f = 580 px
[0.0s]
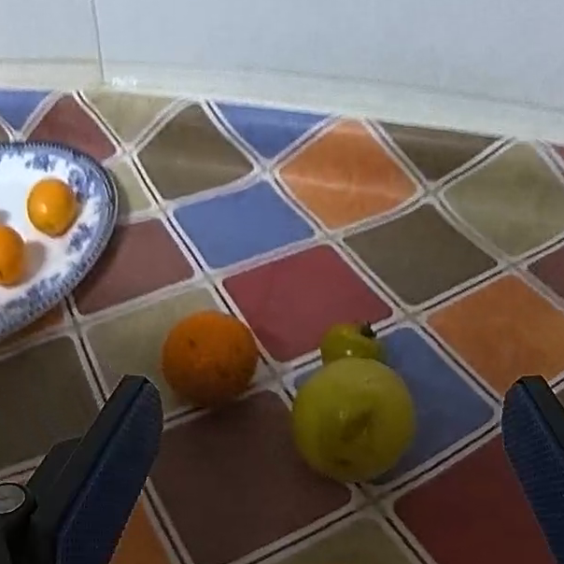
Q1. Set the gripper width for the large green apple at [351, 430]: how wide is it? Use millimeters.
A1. It's about 46mm across.

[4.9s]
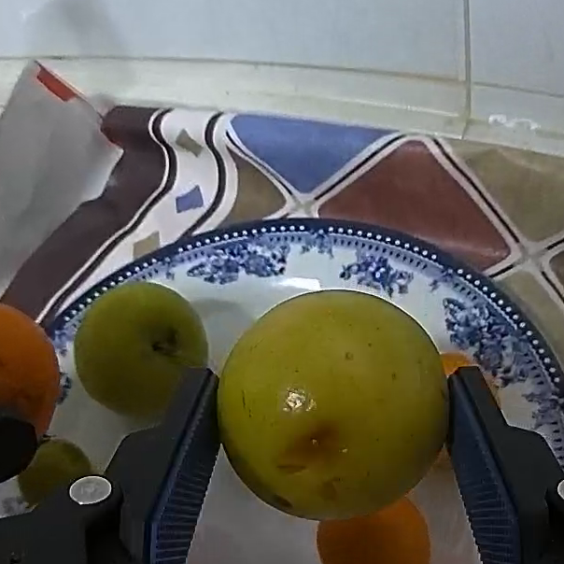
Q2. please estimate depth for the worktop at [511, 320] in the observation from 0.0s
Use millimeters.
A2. Close to 288mm.

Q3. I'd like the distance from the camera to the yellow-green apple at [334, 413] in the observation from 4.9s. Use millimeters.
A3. About 95mm.

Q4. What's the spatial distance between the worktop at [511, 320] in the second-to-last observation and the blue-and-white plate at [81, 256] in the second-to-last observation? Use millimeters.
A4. It comes to 235mm.

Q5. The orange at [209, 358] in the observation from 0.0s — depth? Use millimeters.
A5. Close to 226mm.

